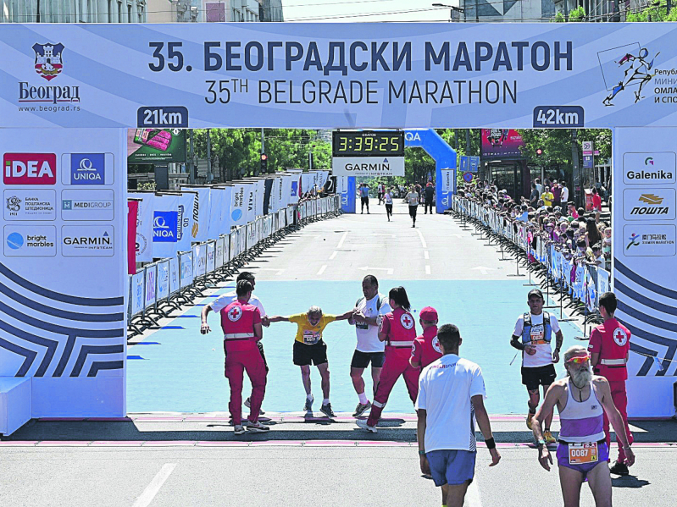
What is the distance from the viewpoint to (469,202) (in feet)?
163

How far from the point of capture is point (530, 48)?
12.3m

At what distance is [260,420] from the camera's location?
1240 cm

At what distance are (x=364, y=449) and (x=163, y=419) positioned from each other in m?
2.84

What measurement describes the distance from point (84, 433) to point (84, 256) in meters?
2.12

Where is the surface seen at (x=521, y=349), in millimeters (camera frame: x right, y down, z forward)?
(2035, 1065, 11409)

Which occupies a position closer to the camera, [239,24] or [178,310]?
[239,24]

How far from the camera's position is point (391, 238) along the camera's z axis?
41.8m

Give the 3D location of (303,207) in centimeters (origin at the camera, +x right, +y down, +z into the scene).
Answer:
(-171, -225, 5058)

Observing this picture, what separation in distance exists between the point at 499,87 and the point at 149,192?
11566mm

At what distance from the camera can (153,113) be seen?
1238 centimetres

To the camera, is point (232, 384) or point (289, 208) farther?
point (289, 208)

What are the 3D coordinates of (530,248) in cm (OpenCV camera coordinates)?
(547, -14, 2918)

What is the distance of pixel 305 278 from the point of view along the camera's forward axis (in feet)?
95.5

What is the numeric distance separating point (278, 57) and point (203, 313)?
322 centimetres

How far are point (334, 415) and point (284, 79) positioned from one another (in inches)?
165

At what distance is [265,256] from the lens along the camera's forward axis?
1402 inches

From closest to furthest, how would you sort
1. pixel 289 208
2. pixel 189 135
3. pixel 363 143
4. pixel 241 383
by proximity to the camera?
pixel 241 383 < pixel 363 143 < pixel 289 208 < pixel 189 135

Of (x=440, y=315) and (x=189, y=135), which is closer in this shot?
(x=440, y=315)

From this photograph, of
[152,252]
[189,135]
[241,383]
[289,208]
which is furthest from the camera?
[189,135]

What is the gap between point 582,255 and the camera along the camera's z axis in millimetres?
21823

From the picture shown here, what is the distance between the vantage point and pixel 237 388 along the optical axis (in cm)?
1164

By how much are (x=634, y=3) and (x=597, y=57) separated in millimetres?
50670
